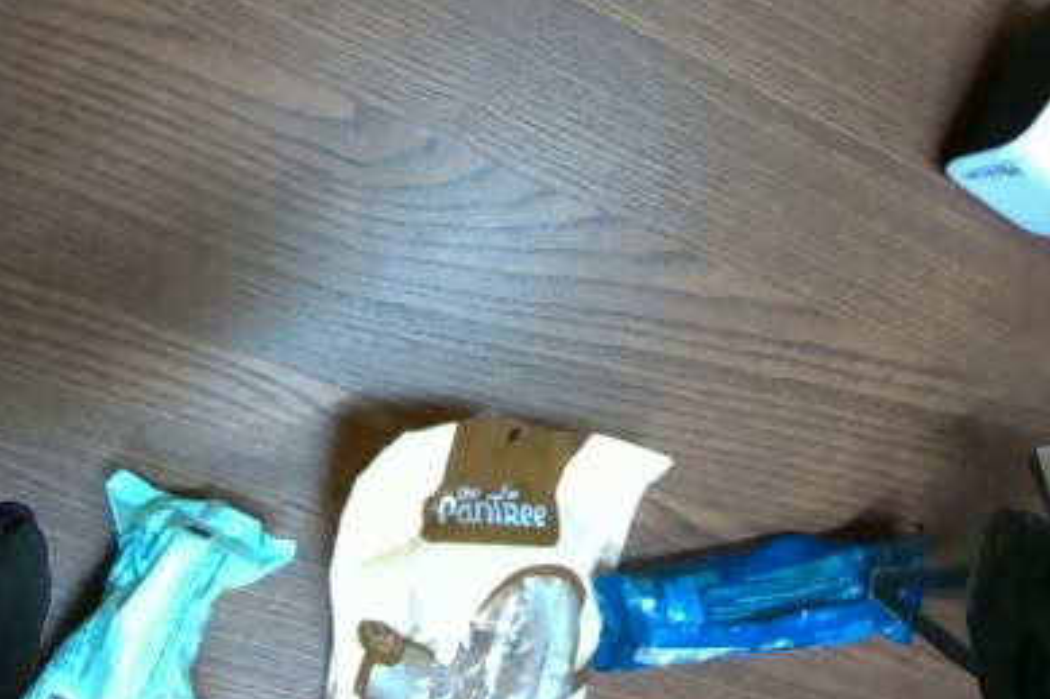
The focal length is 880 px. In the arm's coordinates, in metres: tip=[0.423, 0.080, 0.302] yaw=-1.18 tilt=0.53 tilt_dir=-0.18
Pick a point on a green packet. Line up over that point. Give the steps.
Green packet: at (201, 551)
Spot straight below the gripper: (281, 307)
Gap right in the image: about -0.034 m
Gap up in the image: about -0.092 m
Image right, in the arm's axes = (cos(yaw), sin(yaw)) = (cos(-1.18), sin(-1.18)) = (0.381, -0.925)
Image up, in the arm's axes = (-sin(yaw), cos(yaw)) = (0.925, 0.381)
Move = gap right * image right + gap up * image up = -0.034 * (0.381, -0.925) + (-0.092) * (0.925, 0.381) = (-0.098, -0.004) m
Target = tip + move = (0.423, 0.080) + (-0.098, -0.004) = (0.325, 0.076) m
Length of the move = sqrt((-0.098)^2 + (-0.004)^2) = 0.098 m
Lined up before the move (within 0.02 m)? 0.098 >= 0.02, so no
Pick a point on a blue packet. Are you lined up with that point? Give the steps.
Blue packet: at (770, 597)
Spot straight below the gripper: (281, 307)
Gap right in the image: about 0.236 m
Gap up in the image: about -0.146 m
Image right, in the arm's axes = (cos(yaw), sin(yaw)) = (cos(-1.18), sin(-1.18)) = (0.381, -0.925)
Image up, in the arm's axes = (-sin(yaw), cos(yaw)) = (0.925, 0.381)
Move = gap right * image right + gap up * image up = 0.236 * (0.381, -0.925) + (-0.146) * (0.925, 0.381) = (-0.045, -0.274) m
Target = tip + move = (0.423, 0.080) + (-0.045, -0.274) = (0.378, -0.194) m
Length of the move = sqrt((-0.045)^2 + (-0.274)^2) = 0.278 m
Lined up (within 0.02 m)? 0.278 >= 0.02, so no
